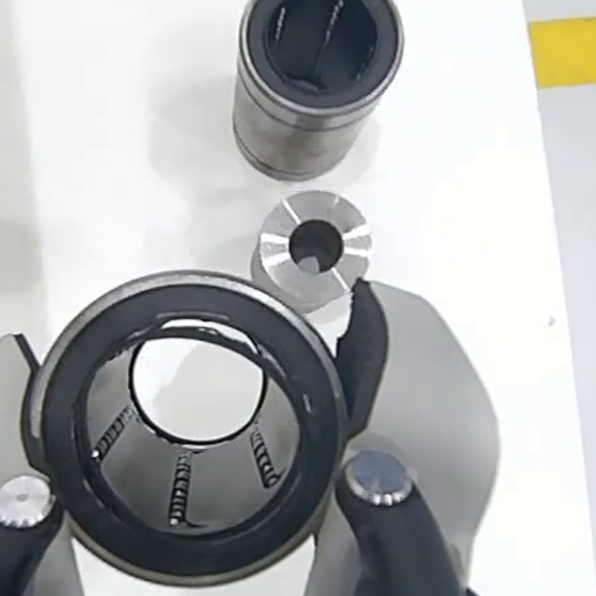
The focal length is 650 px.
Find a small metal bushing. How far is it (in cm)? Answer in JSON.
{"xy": [318, 39], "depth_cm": 23.3}
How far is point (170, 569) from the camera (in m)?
0.101
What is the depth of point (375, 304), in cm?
10.9
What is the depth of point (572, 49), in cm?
86.8
